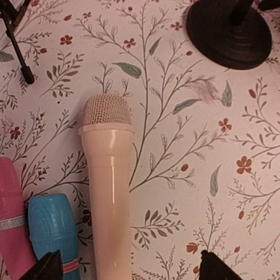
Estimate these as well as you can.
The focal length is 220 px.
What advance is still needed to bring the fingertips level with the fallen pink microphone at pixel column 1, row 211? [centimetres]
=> Roughly 7.4 cm
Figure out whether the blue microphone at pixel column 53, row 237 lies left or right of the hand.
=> Left
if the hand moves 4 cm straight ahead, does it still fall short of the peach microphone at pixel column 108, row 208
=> Yes
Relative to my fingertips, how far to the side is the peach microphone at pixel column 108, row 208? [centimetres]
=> Left: 1.7 cm
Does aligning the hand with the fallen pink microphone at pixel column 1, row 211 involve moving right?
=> No
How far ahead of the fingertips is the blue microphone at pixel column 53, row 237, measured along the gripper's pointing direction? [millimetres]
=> Roughly 59 mm
